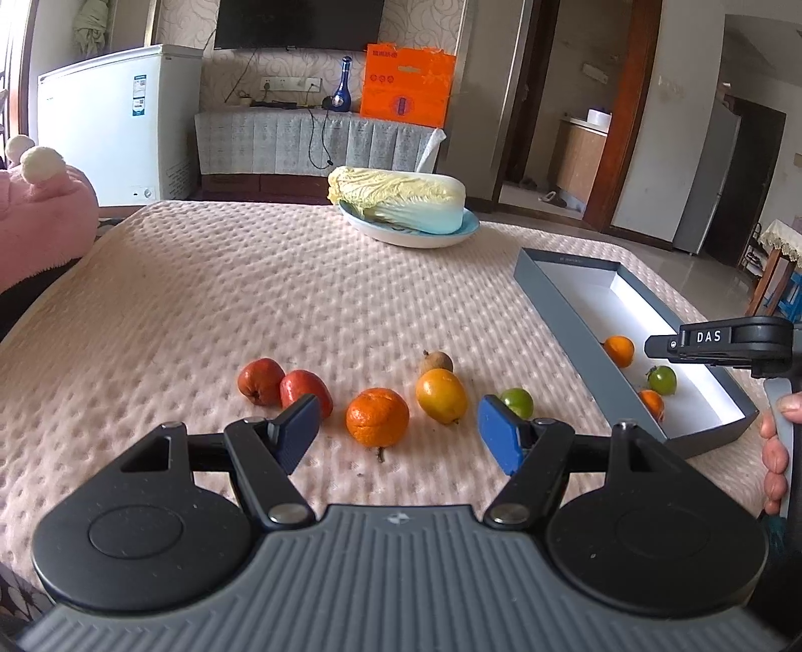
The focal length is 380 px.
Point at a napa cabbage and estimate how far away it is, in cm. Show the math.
Pixel: (401, 198)
Edge pixels: (329, 187), (463, 208)
Apparent size = √((463 - 329)² + (208 - 187)²) = 136 px
Actual size ≈ 19.2 cm
Depth = focal length · actual size / apparent size = 380 · 19.2 / 136 = 53.6 cm
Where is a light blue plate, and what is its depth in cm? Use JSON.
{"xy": [401, 236], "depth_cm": 45.5}
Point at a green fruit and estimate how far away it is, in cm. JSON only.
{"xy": [662, 380], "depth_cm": 28.9}
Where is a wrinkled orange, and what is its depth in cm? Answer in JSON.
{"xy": [377, 417], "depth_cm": 21.4}
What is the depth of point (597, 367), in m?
0.287
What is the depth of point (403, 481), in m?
0.209
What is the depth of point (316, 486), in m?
0.195
